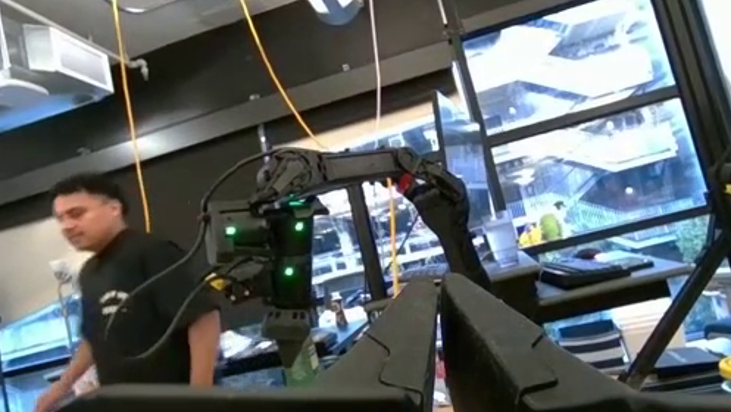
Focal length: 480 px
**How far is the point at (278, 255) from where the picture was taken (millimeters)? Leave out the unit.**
602

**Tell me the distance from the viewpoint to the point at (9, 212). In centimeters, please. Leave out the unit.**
370.0

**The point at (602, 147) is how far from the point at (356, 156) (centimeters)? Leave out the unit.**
303.3

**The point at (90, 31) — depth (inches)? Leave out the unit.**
133.6

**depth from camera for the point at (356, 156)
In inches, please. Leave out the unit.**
26.0

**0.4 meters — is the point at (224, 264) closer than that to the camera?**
No.

